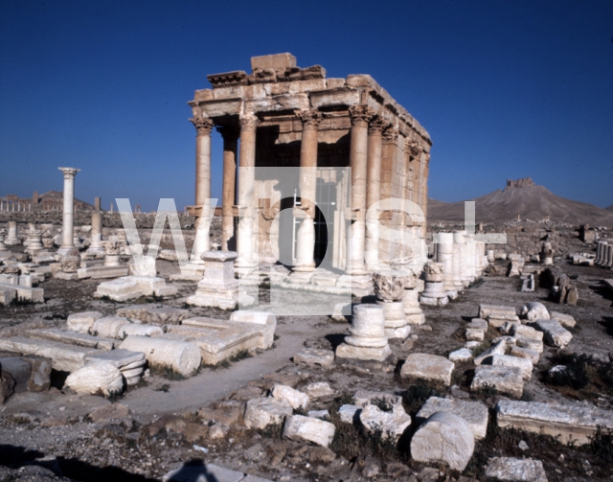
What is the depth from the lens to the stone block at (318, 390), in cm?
565.6
